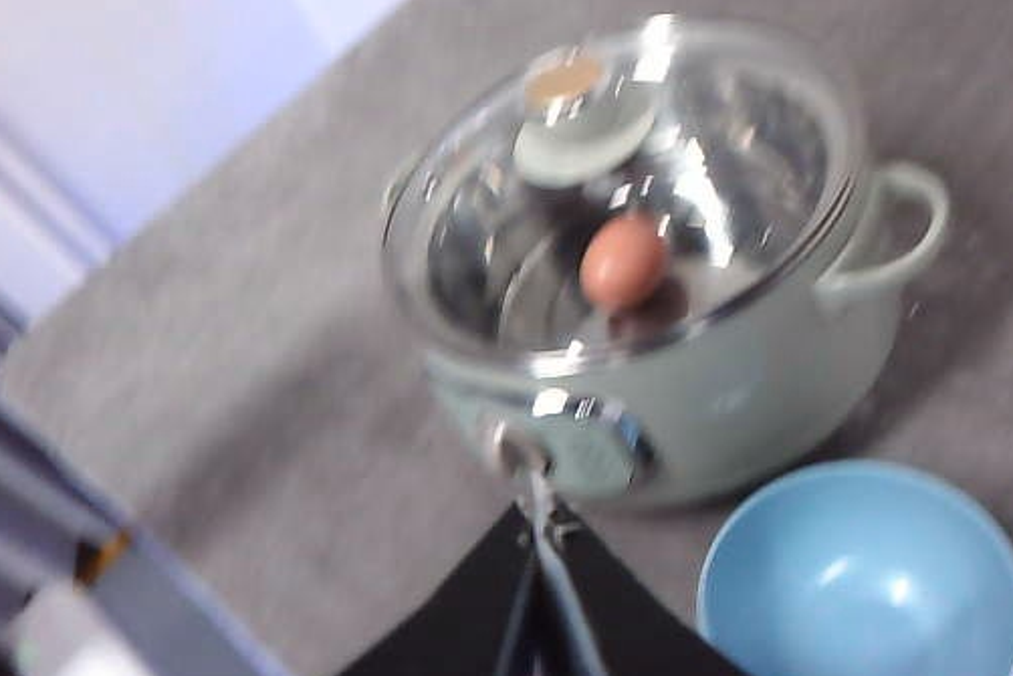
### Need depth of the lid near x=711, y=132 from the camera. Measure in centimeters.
It's 49.5 centimeters away.

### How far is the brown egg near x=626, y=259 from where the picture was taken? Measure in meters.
I'd say 0.472 meters.

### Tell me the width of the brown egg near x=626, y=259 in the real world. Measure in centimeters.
4.8 centimeters or so.

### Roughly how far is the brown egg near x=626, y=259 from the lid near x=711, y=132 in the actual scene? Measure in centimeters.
I'd say 8.9 centimeters.

